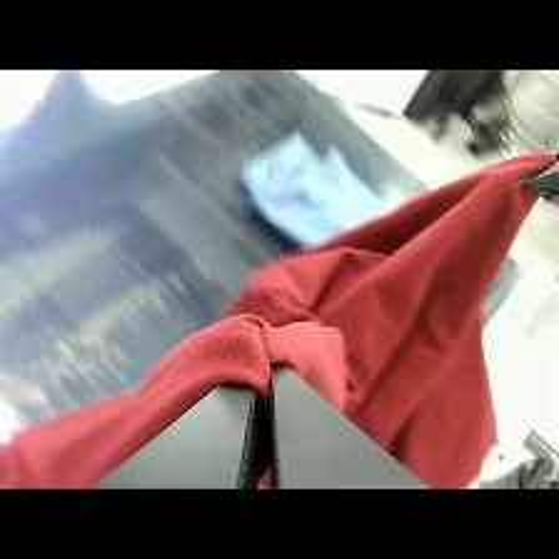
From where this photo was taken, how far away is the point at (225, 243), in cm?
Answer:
About 81.2 centimetres
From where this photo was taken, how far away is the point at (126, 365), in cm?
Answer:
About 65.6 centimetres
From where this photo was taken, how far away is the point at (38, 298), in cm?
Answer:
About 66.5 centimetres
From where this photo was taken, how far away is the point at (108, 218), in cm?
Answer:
About 76.2 centimetres
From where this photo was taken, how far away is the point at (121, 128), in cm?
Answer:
About 86.5 centimetres
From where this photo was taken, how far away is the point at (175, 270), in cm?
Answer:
About 75.5 centimetres
